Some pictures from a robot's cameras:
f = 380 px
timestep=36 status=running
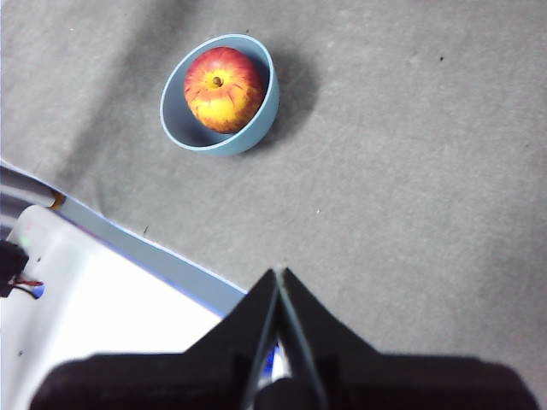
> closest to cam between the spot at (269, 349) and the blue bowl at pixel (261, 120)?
The spot at (269, 349)
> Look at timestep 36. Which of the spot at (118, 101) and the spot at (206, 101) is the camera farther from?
The spot at (118, 101)
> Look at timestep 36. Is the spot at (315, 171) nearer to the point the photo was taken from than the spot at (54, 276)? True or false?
True
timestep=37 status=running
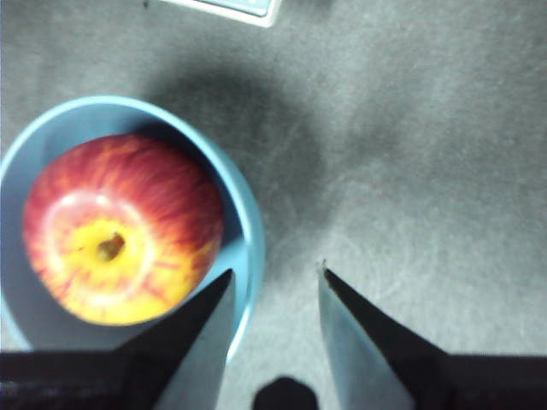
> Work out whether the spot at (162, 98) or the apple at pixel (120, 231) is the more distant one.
The spot at (162, 98)
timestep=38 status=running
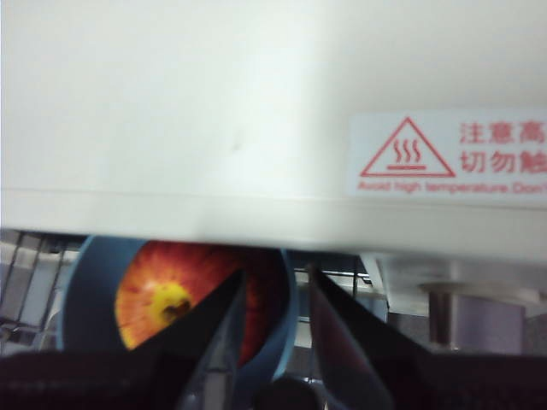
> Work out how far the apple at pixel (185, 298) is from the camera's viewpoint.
Roughly 148 millimeters
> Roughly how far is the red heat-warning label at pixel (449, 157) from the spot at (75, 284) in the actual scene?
Roughly 175 millimeters
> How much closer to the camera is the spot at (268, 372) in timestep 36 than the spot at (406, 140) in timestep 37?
50 millimeters
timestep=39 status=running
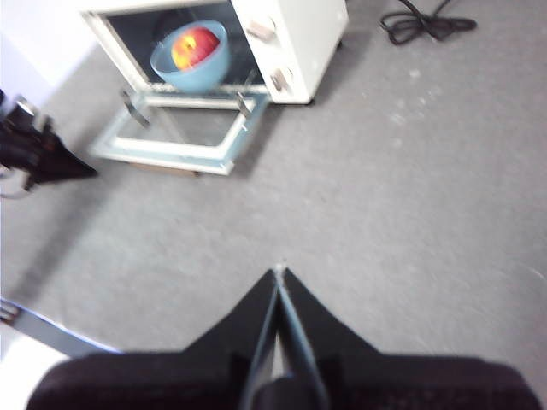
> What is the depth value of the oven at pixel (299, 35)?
Roughly 526 millimeters
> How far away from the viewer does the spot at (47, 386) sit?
Roughly 52 millimeters
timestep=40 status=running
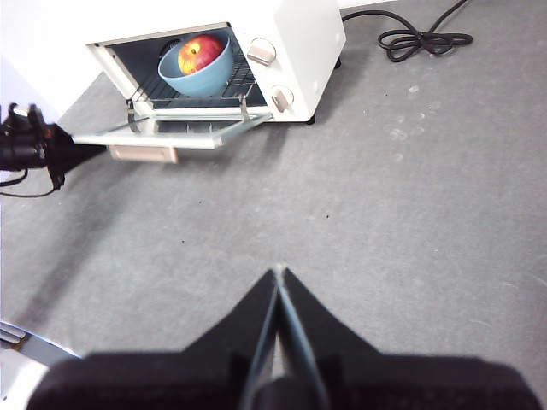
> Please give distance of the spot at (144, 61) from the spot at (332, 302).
Roughly 499 millimeters
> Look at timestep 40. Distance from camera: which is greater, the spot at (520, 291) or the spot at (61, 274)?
The spot at (61, 274)
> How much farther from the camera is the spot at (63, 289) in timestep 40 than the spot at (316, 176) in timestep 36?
236 millimeters
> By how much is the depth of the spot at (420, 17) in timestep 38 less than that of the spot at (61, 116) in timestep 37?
58 millimeters
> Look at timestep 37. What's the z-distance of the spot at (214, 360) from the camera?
Roughly 100 millimeters
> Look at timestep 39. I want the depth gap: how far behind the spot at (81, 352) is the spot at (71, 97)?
Roughly 386 millimeters
